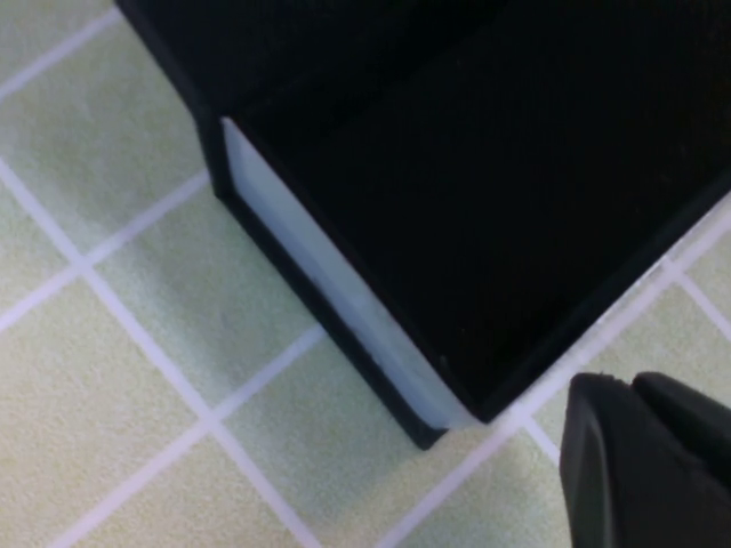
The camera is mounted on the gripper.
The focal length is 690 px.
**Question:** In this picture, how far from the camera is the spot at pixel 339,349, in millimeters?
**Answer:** 140 mm

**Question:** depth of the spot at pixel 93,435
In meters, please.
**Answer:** 0.132 m

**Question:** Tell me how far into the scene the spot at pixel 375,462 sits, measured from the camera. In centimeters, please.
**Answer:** 13.6 cm

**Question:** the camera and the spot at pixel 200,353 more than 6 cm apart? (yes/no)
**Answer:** yes

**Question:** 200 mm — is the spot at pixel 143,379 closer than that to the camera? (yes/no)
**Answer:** yes

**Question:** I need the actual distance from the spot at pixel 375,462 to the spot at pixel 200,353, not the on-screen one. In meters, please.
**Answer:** 0.041 m

